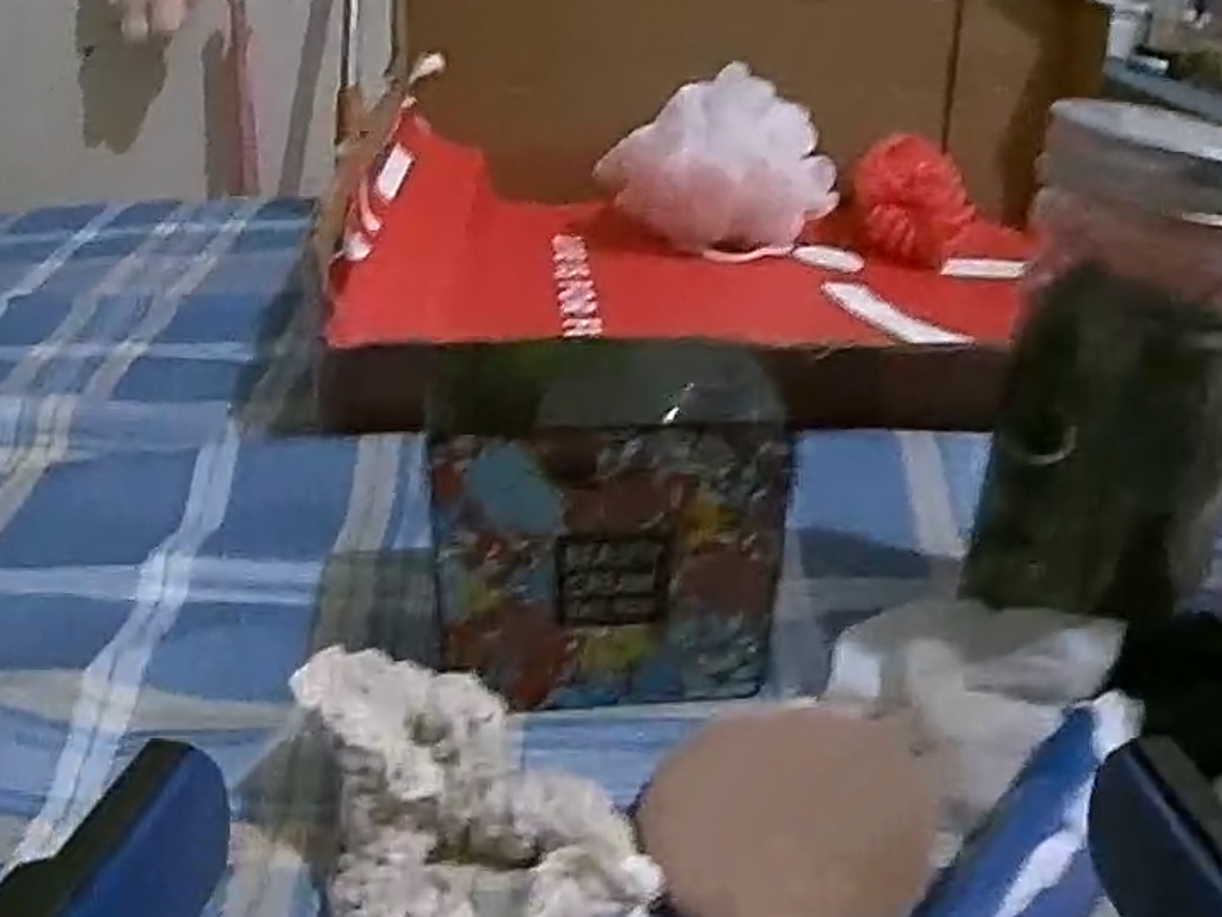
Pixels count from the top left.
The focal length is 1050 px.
Input: Which side of the red puff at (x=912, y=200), left or right as the camera sees it, would you poke so that it slides farther from the white tissue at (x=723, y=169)?
A) left
B) right
Output: A
Input: With x counting up from the image's left edge, would assigning the white tissue's x to the red puff by mistake give an x that is too large or too small?
A) too large
B) too small
Output: B
Input: Pulling the tall jar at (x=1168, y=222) to centre it in the picture: is the leading edge its left or right side?
A) right
B) left
Output: B
Input: Suppose someone stood far beyond both objects, looking straight back toward the camera. Which would be nearer to them, the tall jar or the white tissue?
A) the white tissue
B) the tall jar
Output: A
Input: Suppose a radar at the camera lens pinged once. Would the echo off the red puff arrive before the echo off the tall jar?
A) no
B) yes
Output: A
